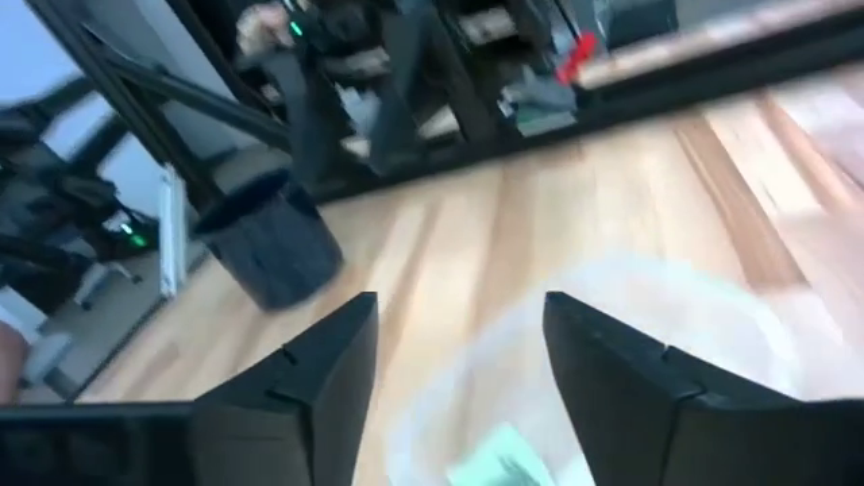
Which thirds line would the black cup have to cross the centre of the frame to reach: right or left? -> Right
Which of the gripper's sides, right or left, faces away from the black cup from the wrist camera's view? -> Right
